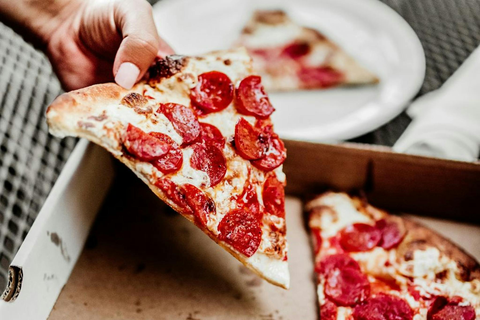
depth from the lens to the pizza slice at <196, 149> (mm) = 439
